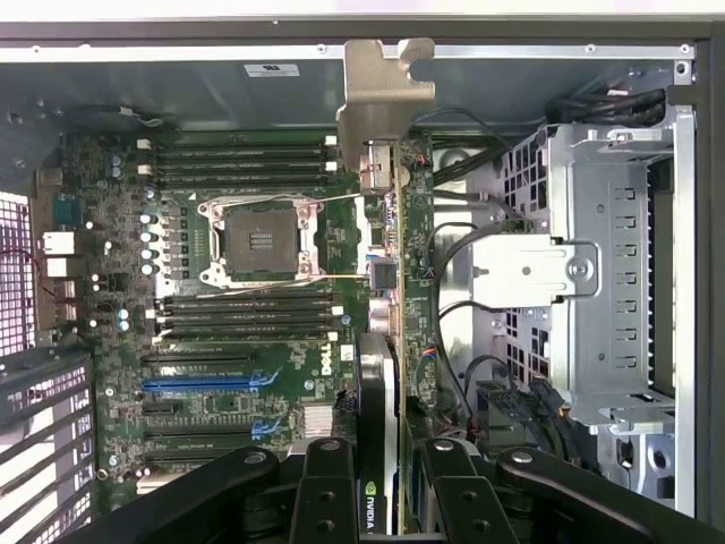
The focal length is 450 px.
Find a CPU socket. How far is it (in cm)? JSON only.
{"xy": [261, 235], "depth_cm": 36.6}
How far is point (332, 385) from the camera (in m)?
0.374
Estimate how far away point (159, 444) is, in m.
0.371
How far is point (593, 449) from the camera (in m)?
0.299
